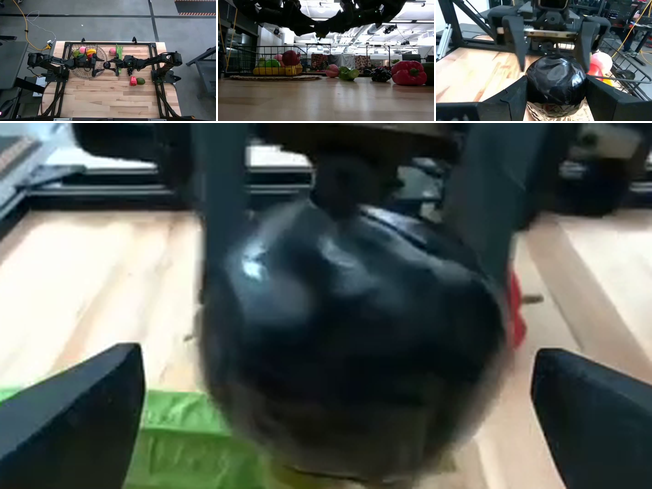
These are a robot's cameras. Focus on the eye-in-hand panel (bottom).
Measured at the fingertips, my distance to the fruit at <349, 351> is 1.0 centimetres.
